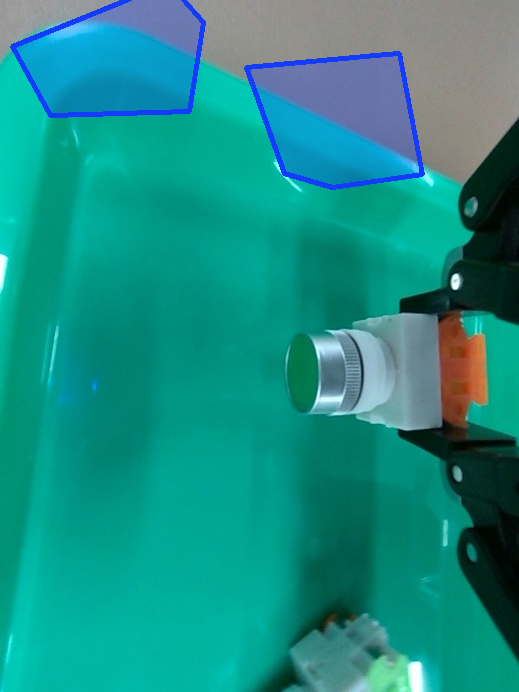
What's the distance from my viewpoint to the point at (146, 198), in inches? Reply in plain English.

From the lens, the point at (146, 198) is about 5.8 inches away.

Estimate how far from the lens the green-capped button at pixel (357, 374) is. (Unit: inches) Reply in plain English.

From the viewpoint of this photo, the green-capped button at pixel (357, 374) is 5.2 inches away.

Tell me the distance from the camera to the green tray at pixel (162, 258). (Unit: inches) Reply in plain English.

From where the picture was taken, the green tray at pixel (162, 258) is about 5.9 inches away.

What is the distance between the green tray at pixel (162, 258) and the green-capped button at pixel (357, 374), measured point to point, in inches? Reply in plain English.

The 3D distance between the green tray at pixel (162, 258) and the green-capped button at pixel (357, 374) comes to 3.1 inches.

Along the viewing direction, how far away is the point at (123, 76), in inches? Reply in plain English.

The z-distance from the camera to the point at (123, 76) is 4.7 inches.

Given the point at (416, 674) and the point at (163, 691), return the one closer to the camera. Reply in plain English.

Looking at the point at (416, 674) and the point at (163, 691), the camera sits closer to the point at (163, 691).

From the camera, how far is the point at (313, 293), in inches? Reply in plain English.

From where the picture was taken, the point at (313, 293) is about 7.1 inches away.

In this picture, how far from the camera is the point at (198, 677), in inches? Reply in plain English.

The z-distance from the camera to the point at (198, 677) is 5.7 inches.

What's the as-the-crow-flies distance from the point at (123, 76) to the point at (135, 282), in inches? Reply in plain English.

The distance separating the point at (123, 76) and the point at (135, 282) is roughly 2.4 inches.

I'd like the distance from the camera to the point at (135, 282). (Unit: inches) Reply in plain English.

The z-distance from the camera to the point at (135, 282) is 5.7 inches.

